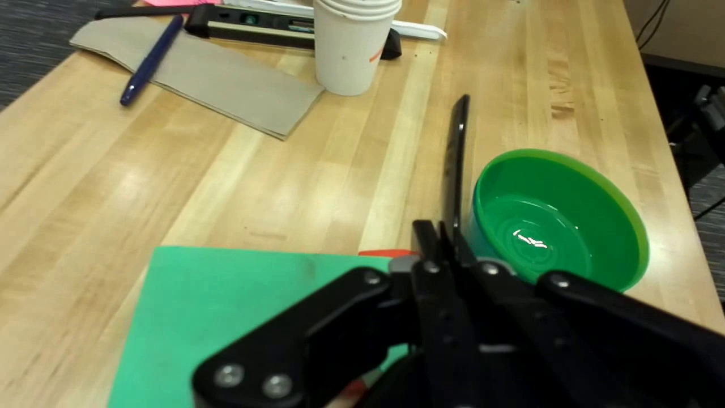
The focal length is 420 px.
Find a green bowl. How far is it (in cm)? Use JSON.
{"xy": [544, 226], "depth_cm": 33.8}
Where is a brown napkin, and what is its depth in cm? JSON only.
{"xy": [226, 84], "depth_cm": 40.4}
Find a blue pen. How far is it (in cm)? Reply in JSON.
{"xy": [152, 60], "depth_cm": 39.9}
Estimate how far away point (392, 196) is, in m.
0.357
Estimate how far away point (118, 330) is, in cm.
26.3
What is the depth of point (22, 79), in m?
1.484
